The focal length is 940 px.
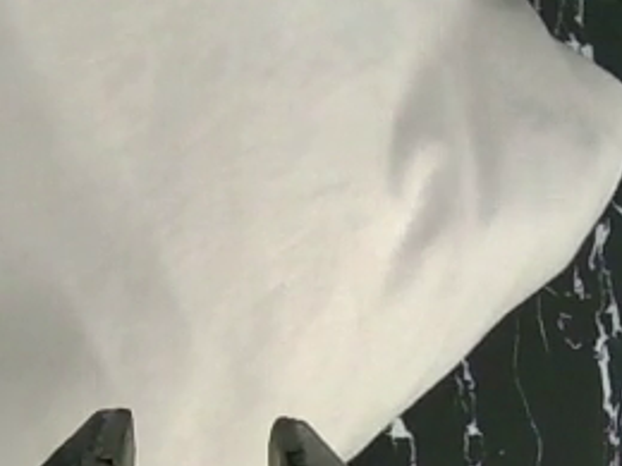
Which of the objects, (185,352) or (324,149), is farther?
(324,149)

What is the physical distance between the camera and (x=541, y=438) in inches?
14.81

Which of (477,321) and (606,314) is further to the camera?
(606,314)

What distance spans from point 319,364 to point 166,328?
0.145ft

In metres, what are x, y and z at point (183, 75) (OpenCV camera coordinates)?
(-0.027, -0.033, 0.196)

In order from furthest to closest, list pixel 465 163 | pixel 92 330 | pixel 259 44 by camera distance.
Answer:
pixel 465 163
pixel 259 44
pixel 92 330

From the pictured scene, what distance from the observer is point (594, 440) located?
41.0 centimetres

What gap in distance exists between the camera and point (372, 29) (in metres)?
0.23

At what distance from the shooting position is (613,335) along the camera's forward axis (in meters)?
0.42

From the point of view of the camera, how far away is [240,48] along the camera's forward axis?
20.6 centimetres

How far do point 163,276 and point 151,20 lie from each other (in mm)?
52

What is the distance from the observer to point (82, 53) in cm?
18.1

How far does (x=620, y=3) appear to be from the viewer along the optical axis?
409 mm

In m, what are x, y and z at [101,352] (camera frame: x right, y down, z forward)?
(-0.041, 0.024, 0.180)

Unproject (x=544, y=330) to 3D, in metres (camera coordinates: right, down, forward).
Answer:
(0.090, 0.039, 0.374)

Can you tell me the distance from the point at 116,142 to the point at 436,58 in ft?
0.34

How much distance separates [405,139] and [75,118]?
8.9 centimetres

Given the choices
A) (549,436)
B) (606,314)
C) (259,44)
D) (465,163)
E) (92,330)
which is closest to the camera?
(92,330)

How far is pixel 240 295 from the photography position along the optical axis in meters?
0.20

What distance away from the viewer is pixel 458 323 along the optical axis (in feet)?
0.83

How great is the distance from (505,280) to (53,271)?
0.468 ft

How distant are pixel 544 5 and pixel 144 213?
225 millimetres
